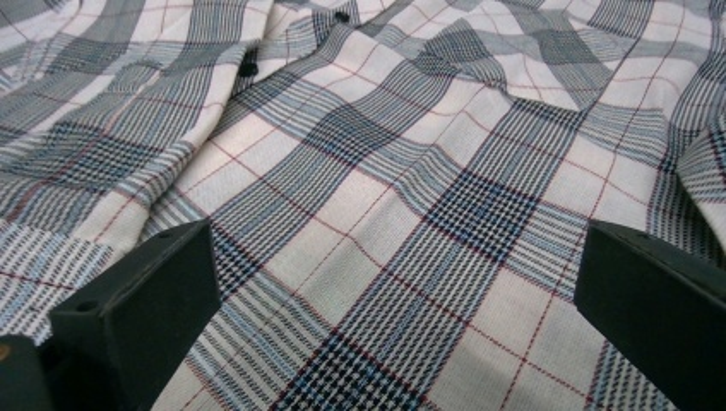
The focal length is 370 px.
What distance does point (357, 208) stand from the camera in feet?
0.49

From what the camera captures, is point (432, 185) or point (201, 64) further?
point (201, 64)

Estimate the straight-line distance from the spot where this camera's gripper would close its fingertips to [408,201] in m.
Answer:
0.04

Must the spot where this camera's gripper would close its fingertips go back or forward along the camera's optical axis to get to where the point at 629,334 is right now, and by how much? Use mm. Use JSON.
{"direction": "back", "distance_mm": 45}

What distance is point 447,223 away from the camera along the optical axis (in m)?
0.15

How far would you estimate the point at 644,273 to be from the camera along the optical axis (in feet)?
0.21

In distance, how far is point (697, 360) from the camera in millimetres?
57

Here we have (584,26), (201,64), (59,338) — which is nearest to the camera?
(59,338)

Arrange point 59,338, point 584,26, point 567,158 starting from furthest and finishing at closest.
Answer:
point 584,26 → point 567,158 → point 59,338

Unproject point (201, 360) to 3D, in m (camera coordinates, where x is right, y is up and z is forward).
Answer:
(-0.051, -0.049, 0.116)

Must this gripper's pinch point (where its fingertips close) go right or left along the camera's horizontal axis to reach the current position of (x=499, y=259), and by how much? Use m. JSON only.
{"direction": "right", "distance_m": 0.042}

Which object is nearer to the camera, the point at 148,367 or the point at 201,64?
the point at 148,367

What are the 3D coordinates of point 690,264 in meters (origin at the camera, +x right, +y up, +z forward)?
(0.055, -0.010, 0.062)

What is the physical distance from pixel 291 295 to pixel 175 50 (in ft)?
0.59

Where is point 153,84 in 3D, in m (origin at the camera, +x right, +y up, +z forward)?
(-0.112, 0.064, 0.198)

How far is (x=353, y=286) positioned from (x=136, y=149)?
12.1cm

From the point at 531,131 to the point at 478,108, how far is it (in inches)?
1.11

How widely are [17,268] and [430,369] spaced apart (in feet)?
0.46

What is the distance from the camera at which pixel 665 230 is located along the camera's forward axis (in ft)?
0.47

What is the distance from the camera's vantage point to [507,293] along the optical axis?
0.426 ft

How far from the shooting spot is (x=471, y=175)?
165 mm

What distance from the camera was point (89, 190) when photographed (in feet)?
0.48

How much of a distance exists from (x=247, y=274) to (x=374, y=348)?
0.05m

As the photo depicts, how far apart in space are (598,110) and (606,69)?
0.150ft

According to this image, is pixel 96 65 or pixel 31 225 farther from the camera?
pixel 96 65

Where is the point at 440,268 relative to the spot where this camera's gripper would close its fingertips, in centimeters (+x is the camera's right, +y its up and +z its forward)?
(2.0, -1.6, 2.4)

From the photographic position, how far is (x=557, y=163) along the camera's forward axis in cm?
16.6
